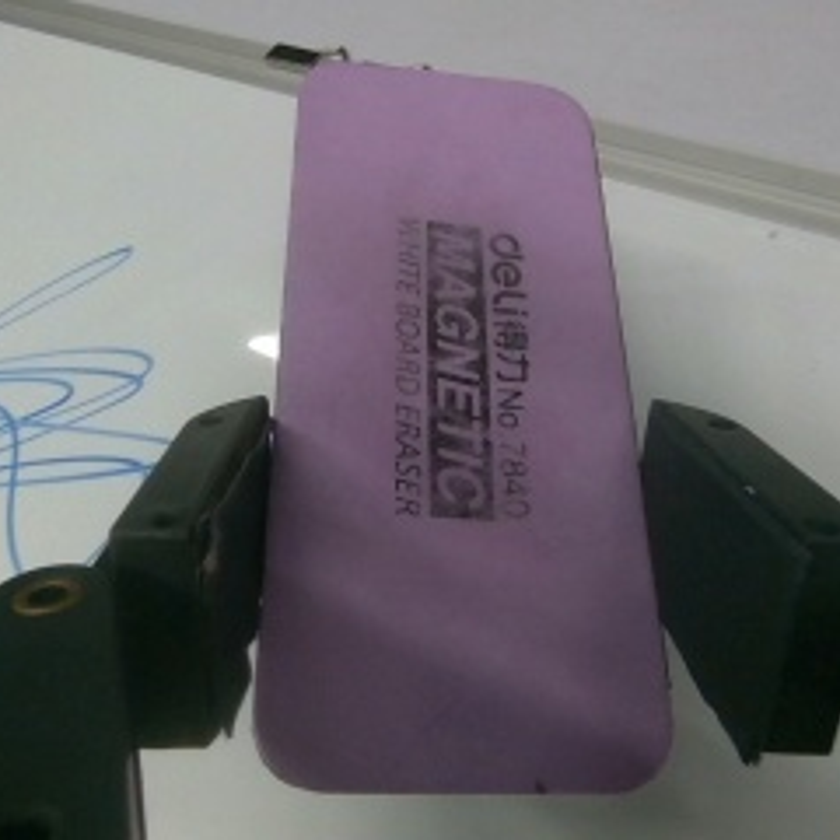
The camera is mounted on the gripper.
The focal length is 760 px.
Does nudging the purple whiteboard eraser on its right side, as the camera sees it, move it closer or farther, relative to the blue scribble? closer
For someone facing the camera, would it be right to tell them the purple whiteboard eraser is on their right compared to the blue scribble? no
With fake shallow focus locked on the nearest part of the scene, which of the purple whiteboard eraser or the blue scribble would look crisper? the purple whiteboard eraser
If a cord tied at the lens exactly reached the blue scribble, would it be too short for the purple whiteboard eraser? no
